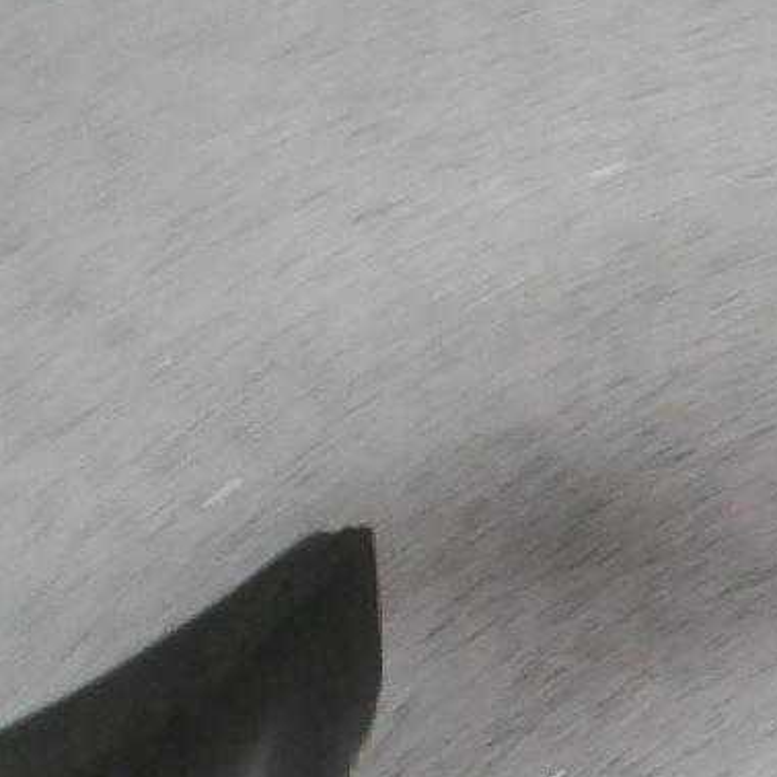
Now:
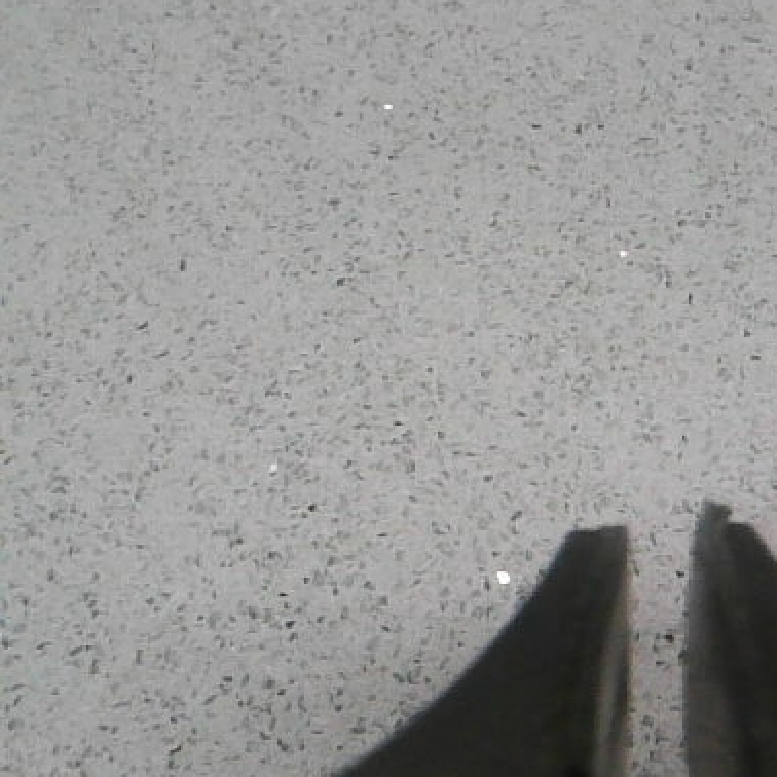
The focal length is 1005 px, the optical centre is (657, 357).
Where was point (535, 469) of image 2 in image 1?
out of view
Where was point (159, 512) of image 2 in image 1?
out of view
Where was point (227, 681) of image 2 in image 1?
out of view
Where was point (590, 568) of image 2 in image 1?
on the gripper
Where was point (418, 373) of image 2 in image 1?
out of view
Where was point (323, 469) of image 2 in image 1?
out of view
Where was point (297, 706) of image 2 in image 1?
out of view
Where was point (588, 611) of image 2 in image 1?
on the gripper
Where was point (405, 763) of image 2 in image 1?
on the gripper
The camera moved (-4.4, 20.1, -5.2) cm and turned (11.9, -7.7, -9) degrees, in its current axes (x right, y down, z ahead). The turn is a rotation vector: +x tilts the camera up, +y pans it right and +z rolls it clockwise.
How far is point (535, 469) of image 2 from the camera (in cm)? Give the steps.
Same point in image 1: out of view, so can't triangulate
Depth by eye ≈ 27.0 cm
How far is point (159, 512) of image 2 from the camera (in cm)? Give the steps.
Same point in image 1: out of view, so can't triangulate
Depth by eye ≈ 26.8 cm
